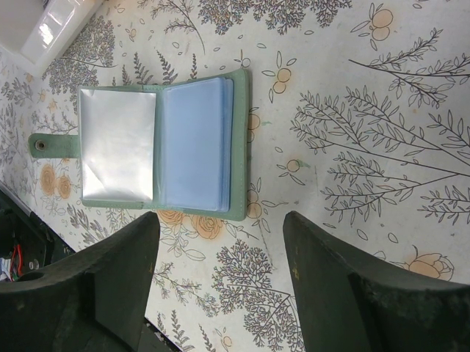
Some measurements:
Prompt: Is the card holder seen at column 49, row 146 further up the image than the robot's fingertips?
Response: Yes

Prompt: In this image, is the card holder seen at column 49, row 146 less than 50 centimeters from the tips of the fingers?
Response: Yes

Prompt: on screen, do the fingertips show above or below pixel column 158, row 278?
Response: Above

